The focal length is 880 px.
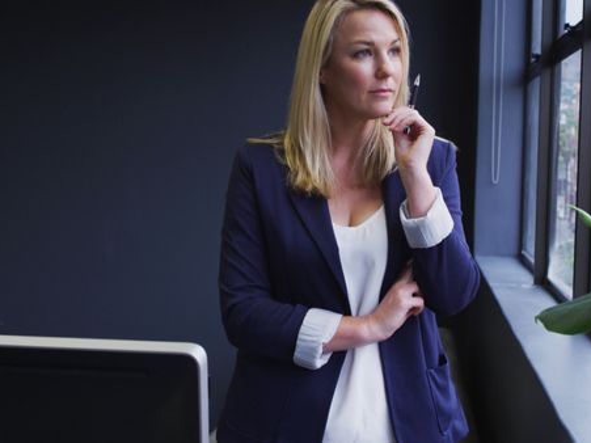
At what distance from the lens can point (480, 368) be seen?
331 centimetres

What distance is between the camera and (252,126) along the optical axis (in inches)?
179

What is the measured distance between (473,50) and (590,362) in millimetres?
2462

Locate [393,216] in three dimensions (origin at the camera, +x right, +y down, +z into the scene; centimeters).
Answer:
(16, -1, 142)

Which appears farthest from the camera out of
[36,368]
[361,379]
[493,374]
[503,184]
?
[503,184]

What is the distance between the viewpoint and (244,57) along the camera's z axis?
14.8 feet

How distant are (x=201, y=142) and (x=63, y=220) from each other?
0.88 meters

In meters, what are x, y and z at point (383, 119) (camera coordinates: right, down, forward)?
(0.15, -0.17, 1.47)

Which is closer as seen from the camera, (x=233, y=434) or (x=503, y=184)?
(x=233, y=434)

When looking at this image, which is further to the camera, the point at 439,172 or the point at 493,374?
the point at 493,374

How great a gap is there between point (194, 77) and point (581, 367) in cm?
302

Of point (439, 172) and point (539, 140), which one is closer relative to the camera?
point (439, 172)

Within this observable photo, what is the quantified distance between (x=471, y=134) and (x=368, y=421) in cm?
308

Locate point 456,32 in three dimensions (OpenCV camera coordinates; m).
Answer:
(0.80, -0.94, 4.31)

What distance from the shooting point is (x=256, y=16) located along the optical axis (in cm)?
449

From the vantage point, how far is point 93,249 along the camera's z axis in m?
4.76

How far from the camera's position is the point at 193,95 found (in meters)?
4.59

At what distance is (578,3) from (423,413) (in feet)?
6.33

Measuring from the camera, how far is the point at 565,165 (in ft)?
10.0

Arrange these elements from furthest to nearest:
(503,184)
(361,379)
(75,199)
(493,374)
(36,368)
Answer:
(75,199) → (503,184) → (493,374) → (361,379) → (36,368)

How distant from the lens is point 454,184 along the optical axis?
1.50 meters

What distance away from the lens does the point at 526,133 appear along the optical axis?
3.91 m

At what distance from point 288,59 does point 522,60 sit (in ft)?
3.94
